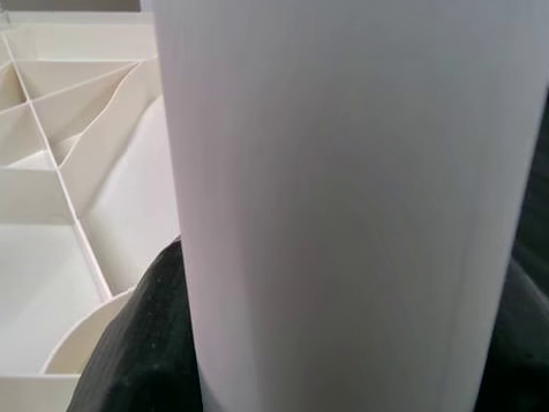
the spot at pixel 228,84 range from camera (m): 0.051
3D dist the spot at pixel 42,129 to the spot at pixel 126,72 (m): 0.076
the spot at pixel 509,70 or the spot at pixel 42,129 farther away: spot at pixel 42,129
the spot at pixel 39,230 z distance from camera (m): 0.248
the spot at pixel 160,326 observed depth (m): 0.061
